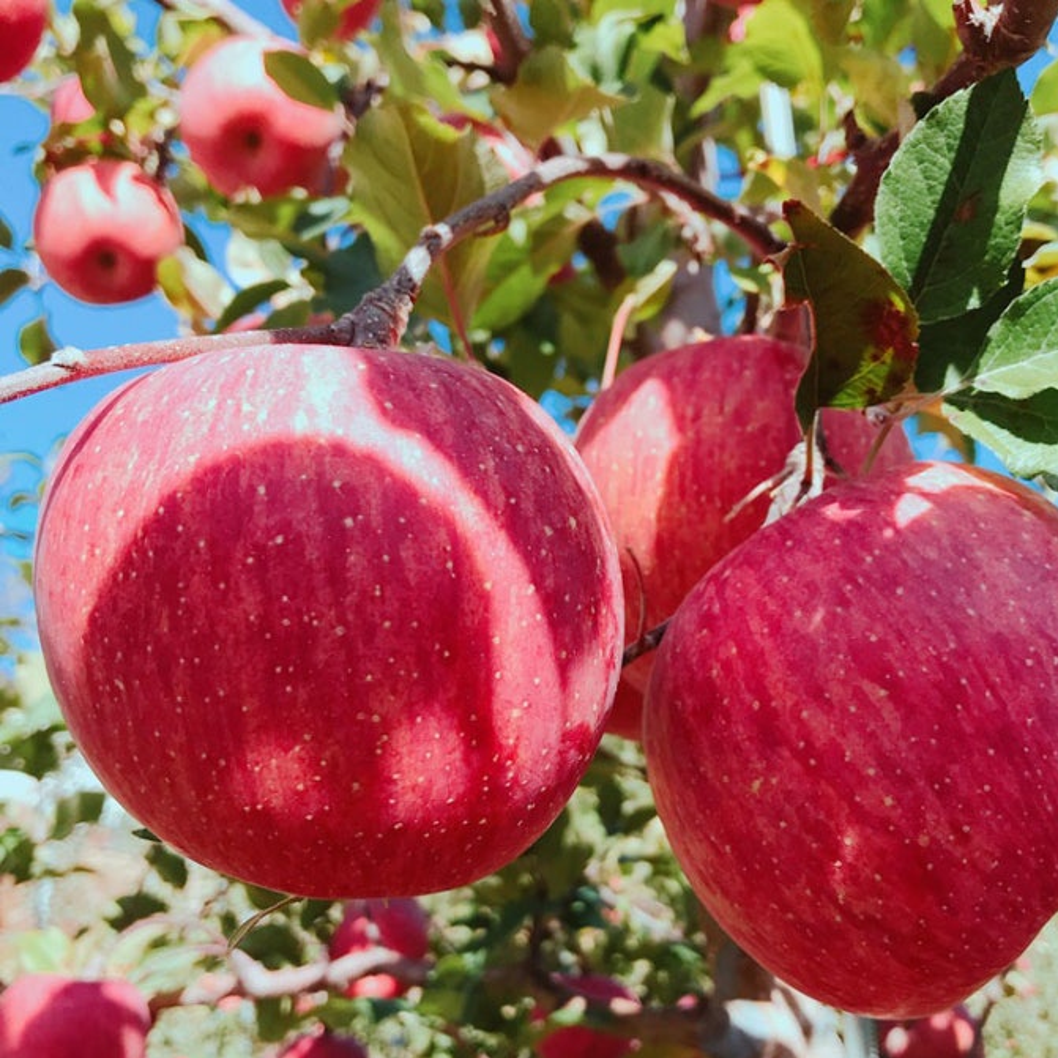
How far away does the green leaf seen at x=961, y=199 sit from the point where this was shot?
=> 0.292 metres
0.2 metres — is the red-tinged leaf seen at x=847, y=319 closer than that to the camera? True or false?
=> false
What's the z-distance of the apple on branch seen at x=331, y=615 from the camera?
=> 0.249 metres
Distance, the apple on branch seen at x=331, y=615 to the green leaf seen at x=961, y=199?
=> 0.134 metres
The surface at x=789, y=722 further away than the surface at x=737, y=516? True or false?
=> false
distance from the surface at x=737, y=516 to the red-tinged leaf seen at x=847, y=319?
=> 0.069 metres
